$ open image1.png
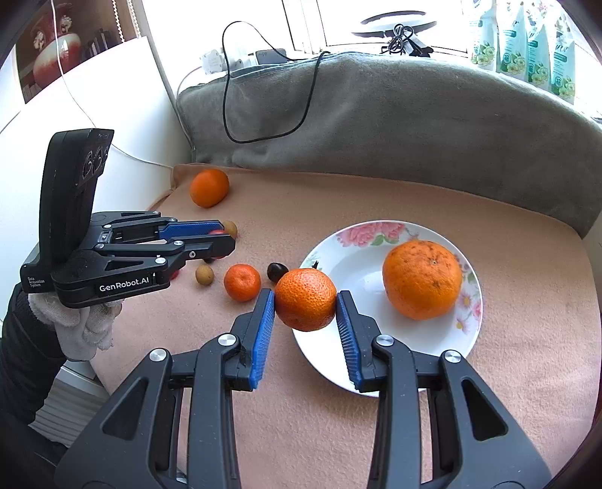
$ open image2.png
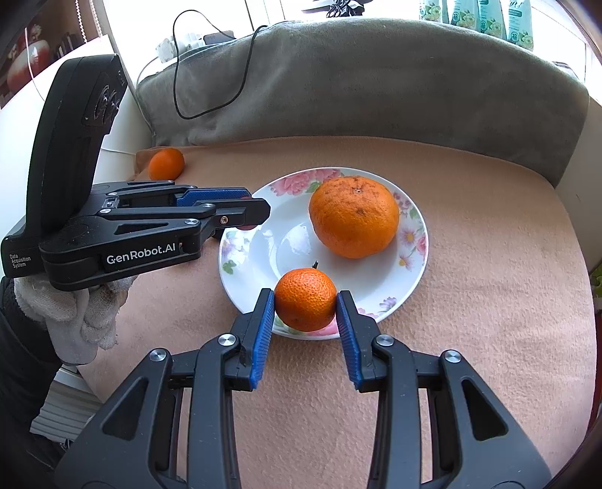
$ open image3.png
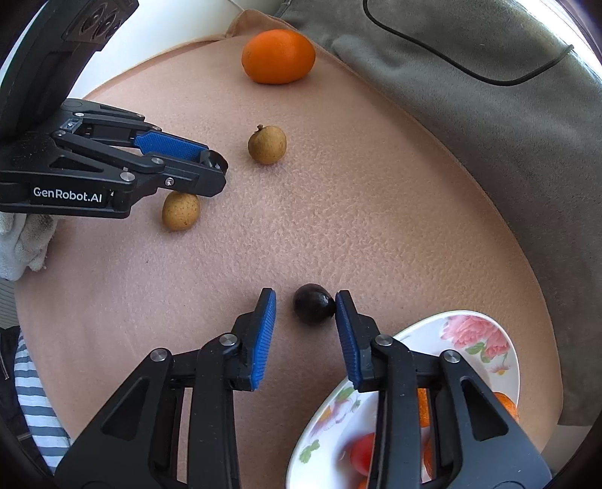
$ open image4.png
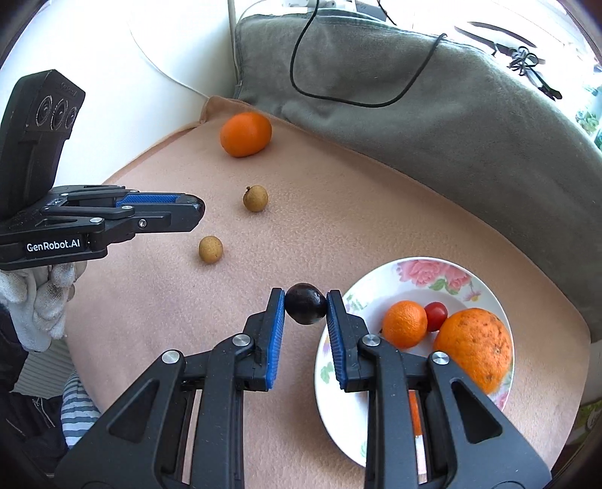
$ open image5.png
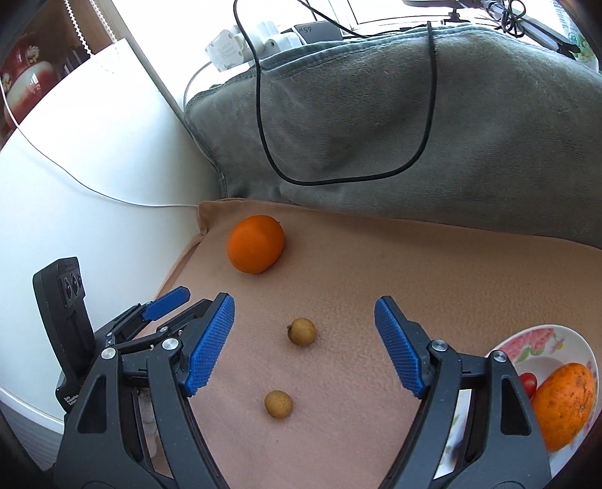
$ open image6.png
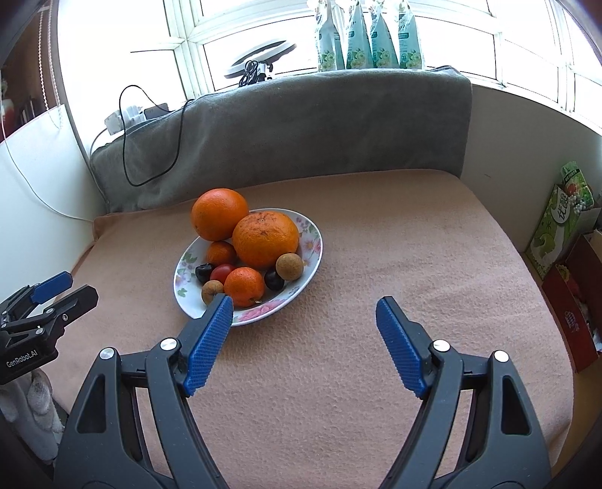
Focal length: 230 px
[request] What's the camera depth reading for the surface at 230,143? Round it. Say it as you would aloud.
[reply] Thirteen inches.
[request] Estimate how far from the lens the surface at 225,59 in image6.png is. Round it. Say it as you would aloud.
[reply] Thirty-three inches.
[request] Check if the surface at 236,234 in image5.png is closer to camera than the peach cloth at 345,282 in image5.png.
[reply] No.
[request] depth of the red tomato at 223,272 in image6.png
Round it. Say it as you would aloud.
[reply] Nine inches.
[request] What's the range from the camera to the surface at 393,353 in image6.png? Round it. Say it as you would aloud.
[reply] Three inches.
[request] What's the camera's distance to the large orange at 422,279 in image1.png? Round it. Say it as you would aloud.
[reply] Six inches.
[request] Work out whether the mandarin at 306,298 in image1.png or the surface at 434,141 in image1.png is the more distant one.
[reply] The surface at 434,141 in image1.png.
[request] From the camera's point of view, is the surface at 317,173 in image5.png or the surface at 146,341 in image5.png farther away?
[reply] The surface at 317,173 in image5.png.
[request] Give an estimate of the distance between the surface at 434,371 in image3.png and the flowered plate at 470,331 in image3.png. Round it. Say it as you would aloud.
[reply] Three inches.
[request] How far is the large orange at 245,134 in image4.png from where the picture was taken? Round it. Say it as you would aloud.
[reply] Eleven inches.
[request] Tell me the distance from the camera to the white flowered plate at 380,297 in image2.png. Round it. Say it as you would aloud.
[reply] Six inches.
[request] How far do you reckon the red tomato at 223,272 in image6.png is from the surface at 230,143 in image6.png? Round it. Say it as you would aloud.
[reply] Nine inches.
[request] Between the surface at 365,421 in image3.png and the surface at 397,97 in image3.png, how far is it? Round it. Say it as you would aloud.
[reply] Ten inches.
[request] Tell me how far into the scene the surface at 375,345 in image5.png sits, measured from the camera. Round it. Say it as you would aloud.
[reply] Seven inches.
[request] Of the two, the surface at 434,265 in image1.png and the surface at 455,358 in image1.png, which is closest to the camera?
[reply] The surface at 455,358 in image1.png.
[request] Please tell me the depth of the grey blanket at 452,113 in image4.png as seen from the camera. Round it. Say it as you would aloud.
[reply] Seven inches.
